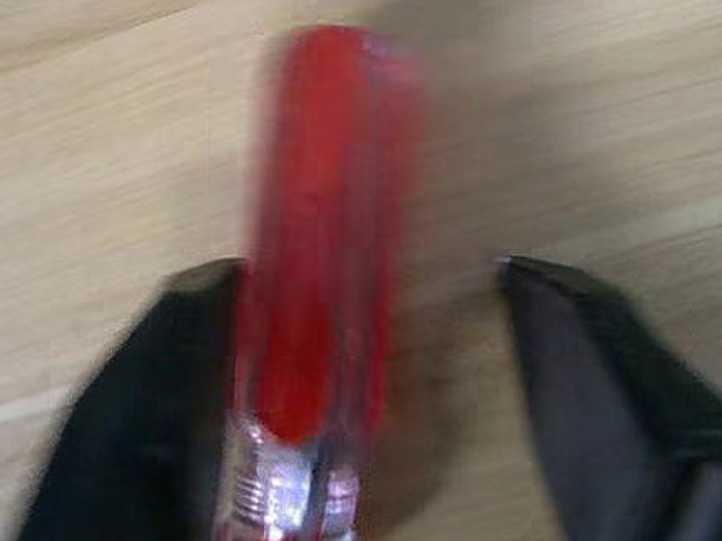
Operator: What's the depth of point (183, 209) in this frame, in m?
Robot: 0.123
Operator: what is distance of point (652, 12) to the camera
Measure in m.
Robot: 0.112
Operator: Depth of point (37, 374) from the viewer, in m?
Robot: 0.124
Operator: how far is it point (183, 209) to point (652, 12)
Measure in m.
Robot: 0.090
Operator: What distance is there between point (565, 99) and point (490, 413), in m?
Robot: 0.054
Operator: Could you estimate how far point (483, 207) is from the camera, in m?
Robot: 0.112
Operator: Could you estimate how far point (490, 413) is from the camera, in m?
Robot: 0.106
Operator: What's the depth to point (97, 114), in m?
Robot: 0.127
